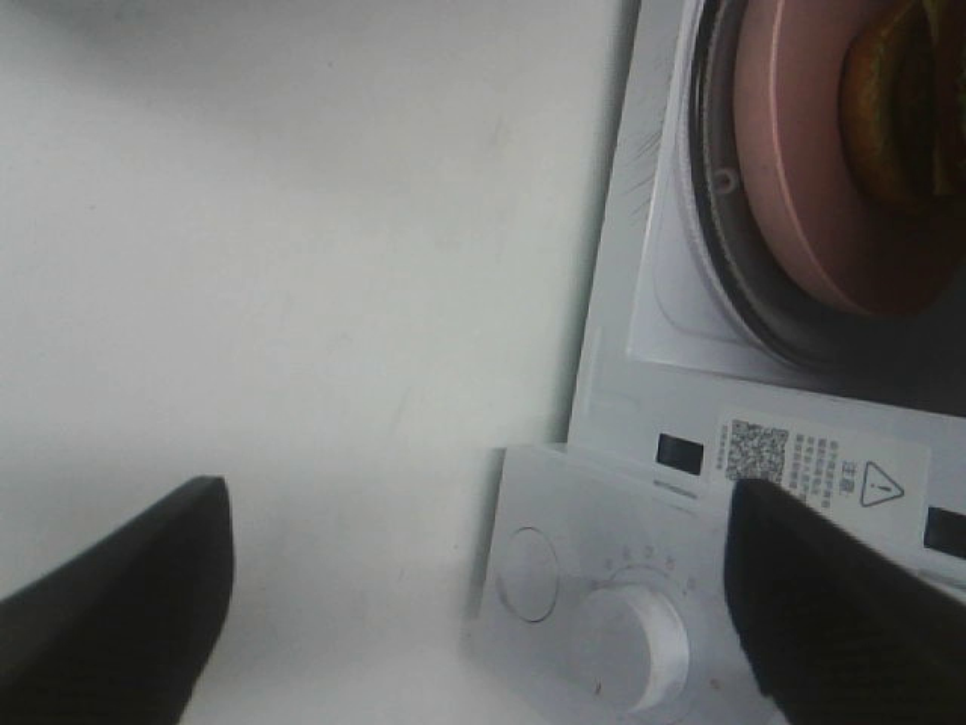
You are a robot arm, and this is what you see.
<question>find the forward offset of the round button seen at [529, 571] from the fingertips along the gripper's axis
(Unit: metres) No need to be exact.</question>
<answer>Roughly 0.15 m.</answer>
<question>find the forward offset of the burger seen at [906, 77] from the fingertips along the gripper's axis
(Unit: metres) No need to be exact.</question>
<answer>Roughly 0.28 m.</answer>
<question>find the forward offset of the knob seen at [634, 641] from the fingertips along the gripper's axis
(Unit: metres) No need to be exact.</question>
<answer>Roughly 0.09 m.</answer>
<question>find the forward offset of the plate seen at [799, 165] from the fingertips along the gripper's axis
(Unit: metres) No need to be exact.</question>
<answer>Roughly 0.26 m.</answer>
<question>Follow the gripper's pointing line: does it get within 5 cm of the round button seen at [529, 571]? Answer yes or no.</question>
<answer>No.</answer>
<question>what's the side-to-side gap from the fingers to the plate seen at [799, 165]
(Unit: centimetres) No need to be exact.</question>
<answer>Right: 16 cm.</answer>
